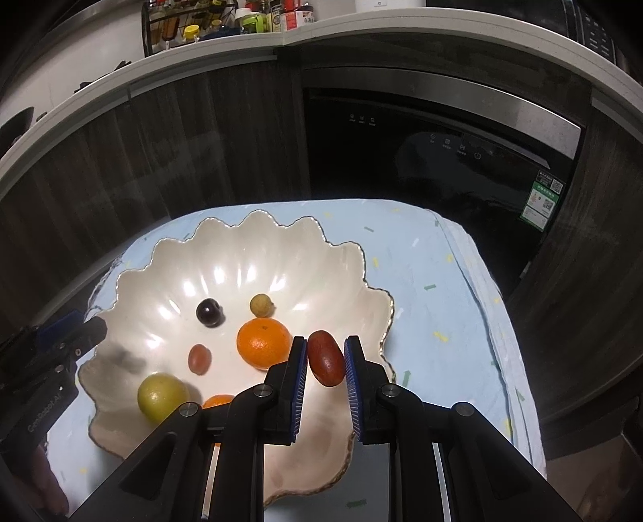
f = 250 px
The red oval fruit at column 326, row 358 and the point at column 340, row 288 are 11.2cm apart.
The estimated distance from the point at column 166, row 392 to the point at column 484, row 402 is 26.0cm.
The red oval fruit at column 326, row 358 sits 10.9cm from the camera.
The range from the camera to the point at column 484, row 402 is 16.3cm.
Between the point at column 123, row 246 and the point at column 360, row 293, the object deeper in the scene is the point at column 123, row 246.
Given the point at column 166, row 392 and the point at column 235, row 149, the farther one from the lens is the point at column 235, row 149.
